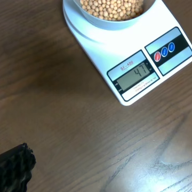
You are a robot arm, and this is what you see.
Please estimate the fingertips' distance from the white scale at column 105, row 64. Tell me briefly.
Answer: The white scale at column 105, row 64 sits 187 millimeters from the gripper's fingertips.
